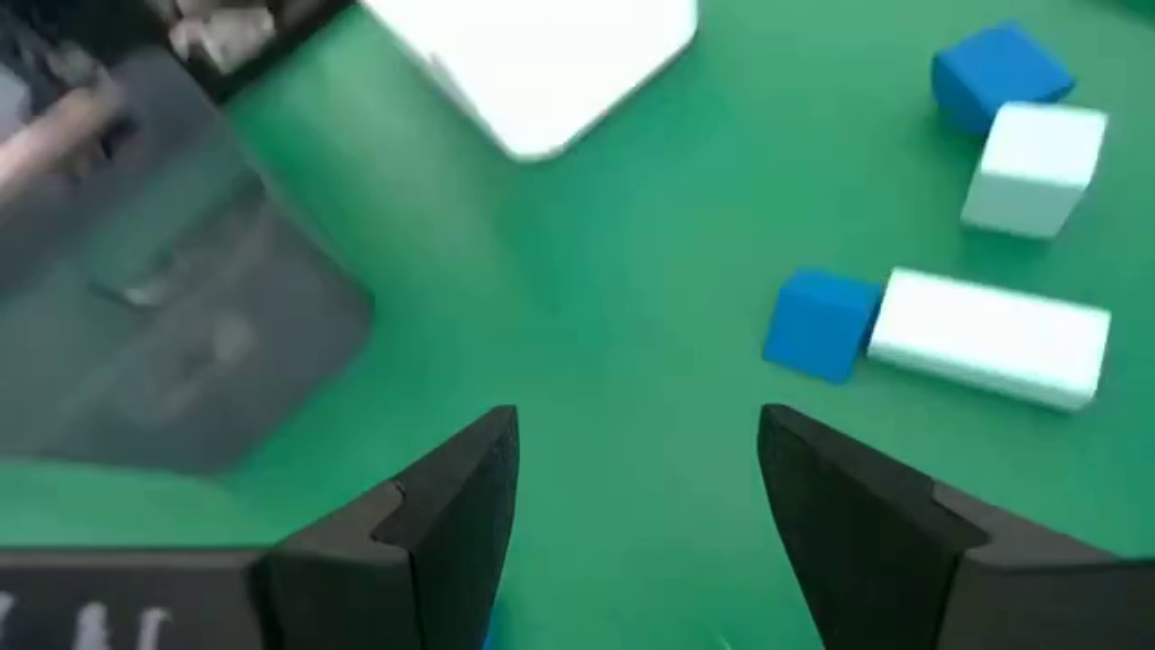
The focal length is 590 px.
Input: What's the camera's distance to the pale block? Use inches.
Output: 7.2 inches
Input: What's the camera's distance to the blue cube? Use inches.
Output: 7.8 inches
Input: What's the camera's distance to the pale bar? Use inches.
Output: 7.0 inches
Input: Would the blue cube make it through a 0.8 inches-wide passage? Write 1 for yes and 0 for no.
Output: 0
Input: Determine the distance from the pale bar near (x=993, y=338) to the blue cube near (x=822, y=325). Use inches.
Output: 1.9 inches
